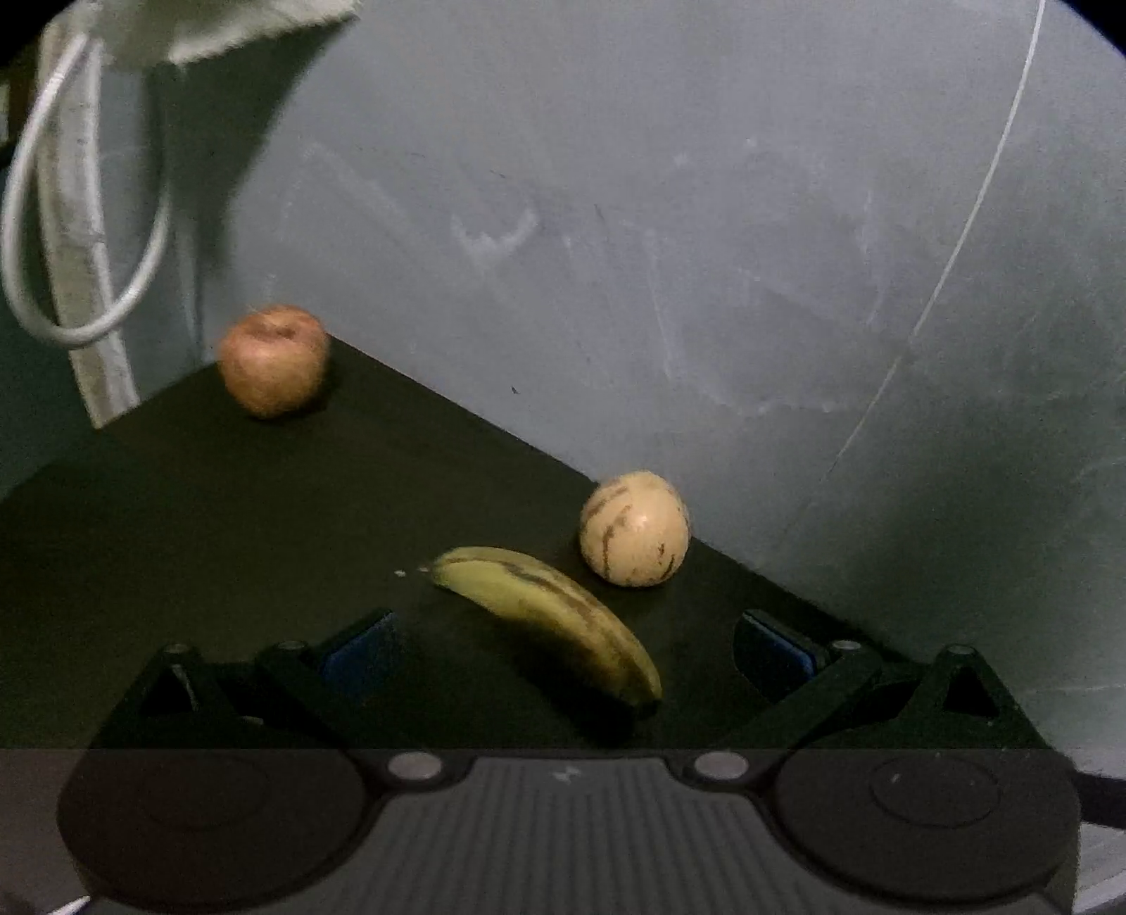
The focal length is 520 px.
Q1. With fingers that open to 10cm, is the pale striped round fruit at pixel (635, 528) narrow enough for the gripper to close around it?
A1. Yes.

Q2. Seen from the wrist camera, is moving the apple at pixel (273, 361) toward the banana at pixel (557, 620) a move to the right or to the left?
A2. Right.

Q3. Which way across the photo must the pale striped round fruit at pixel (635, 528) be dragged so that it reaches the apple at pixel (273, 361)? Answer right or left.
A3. Left.

